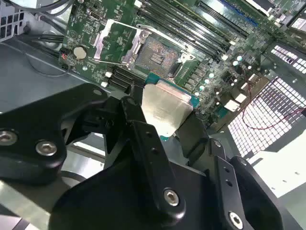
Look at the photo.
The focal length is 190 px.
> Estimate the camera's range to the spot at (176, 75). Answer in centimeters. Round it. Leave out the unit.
32
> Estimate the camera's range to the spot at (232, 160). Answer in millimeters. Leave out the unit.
112
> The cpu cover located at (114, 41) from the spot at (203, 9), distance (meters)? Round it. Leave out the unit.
0.14
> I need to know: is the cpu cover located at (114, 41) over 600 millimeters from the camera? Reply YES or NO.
NO
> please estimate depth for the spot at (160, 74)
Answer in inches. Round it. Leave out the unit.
13
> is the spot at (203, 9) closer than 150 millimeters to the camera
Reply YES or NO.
NO
